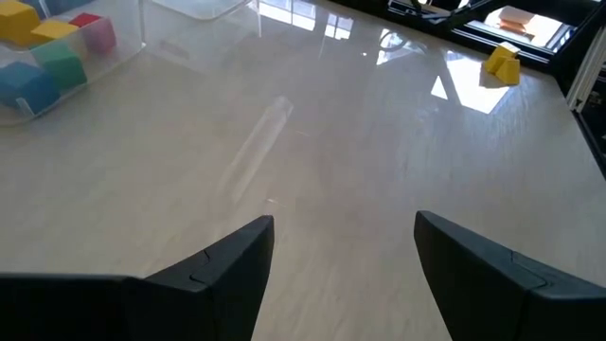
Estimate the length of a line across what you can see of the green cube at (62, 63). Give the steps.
Real span ≈ 3.0 cm
Edge pixels: (50, 74), (74, 53)
Span in the image = √((74 - 50)² + (74 - 53)²) = 32 px
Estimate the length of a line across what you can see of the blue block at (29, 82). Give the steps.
Real span ≈ 3.2 cm
Edge pixels: (24, 101), (34, 66)
Span in the image = √((34 - 24)² + (101 - 66)²) = 36 px
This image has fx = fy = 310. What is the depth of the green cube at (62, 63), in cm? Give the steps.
Depth = focal length · real span / span in the image = 310 · 3.0 / 32 = 29.1 cm
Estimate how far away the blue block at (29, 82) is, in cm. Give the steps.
Depth = focal length · real span / span in the image = 310 · 3.2 / 36 = 27.6 cm
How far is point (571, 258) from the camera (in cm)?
28.3
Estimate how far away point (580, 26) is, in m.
0.50
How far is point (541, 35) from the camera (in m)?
0.60
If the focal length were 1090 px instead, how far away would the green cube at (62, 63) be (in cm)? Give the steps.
Depth = focal length · real span / span in the image = 1090 · 3.0 / 32 = 102.2 cm
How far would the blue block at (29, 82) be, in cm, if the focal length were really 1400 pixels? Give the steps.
Depth = focal length · real span / span in the image = 1400 · 3.2 / 36 = 124.4 cm
